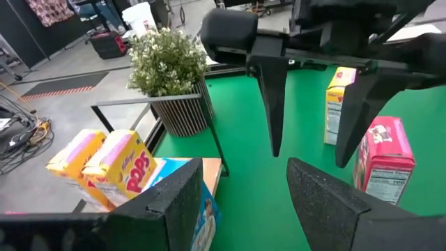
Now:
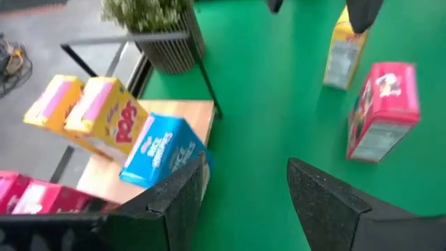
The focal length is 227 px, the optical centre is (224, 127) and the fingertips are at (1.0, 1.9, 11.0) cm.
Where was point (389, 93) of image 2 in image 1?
[382, 140]
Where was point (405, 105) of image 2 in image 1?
[399, 150]
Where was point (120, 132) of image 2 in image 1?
[131, 179]
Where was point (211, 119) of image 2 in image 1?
[218, 174]
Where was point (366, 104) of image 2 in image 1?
[364, 154]
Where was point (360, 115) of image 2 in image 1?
[361, 165]
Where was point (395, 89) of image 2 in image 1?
[387, 138]
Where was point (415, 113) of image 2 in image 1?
[410, 158]
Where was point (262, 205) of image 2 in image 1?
out of view
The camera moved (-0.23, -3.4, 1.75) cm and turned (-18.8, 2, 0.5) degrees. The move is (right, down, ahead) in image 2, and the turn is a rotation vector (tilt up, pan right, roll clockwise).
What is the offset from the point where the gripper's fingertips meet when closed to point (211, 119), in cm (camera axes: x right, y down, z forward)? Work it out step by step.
Same point in image 1: (218, 174)
Lens distortion: small
With the camera's turn undone = (218, 174) rotated by (18.8, -2, -0.5) degrees = (210, 99)
Shift in y = 99 - 119 = -20 px
Pixels from centre = 99 - 127 = -28 px
Depth = (focal length · move down - pixels from centre · move ahead) / shift = (227 · (-3.4) - (-28) · 1.75) / (-20) = (-771.8 - (-49)) / (-20) = -722.8 / (-20) = 36.1 cm
Right of the camera = (x - centre x) · depth / focal length = (211 - 224) · 36.1 / 227 = -2.1 cm
Down from the camera = (y - centre y) · depth / focal length = (119 - 127) · 36.1 / 227 = -1.3 cm
From the fingertips = (right, down, depth) - fingertips = (-2.1, -1.3, 36.1) - (1.0, 1.9, 11.0) = (-3.1, -3.2, 25.1) cm
Is that point where the fingertips would close? no
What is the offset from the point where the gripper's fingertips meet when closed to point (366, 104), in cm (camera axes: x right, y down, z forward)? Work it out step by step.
Same point in image 1: (364, 154)
Lens distortion: small
With the camera's turn undone = (364, 154) rotated by (18.8, -2, -0.5) degrees = (355, 78)
Shift in y = 78 - 104 = -26 px
Pixels from centre = 78 - 127 = -49 px
Depth = (focal length · move down - pixels from centre · move ahead) / shift = (227 · (-3.4) - (-49) · 1.75) / (-26) = (-771.8 - (-85.75)) / (-26) = -686.05 / (-26) = 26.4 cm
Right of the camera ≈ 16.7 cm
Down from the camera ≈ -2.7 cm
From the fingertips = (right, down, depth) - fingertips = (16.7, -2.7, 26.4) - (1.0, 1.9, 11.0) = (15.7, -4.6, 15.4) cm
Is that point where the fingertips would close? no
